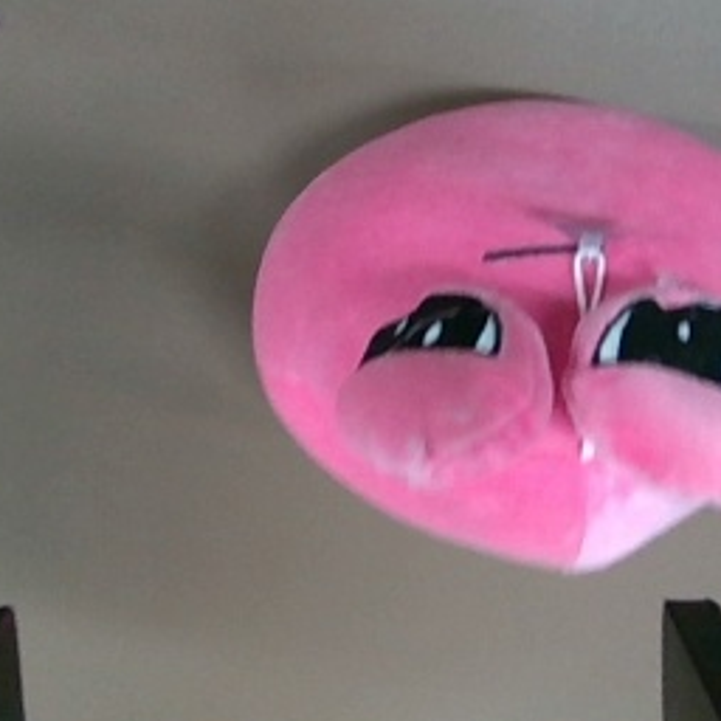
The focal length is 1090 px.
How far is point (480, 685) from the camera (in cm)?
49.3
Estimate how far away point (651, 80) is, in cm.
41.4
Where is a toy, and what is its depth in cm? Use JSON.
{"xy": [536, 314], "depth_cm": 29.2}
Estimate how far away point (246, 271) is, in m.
0.45
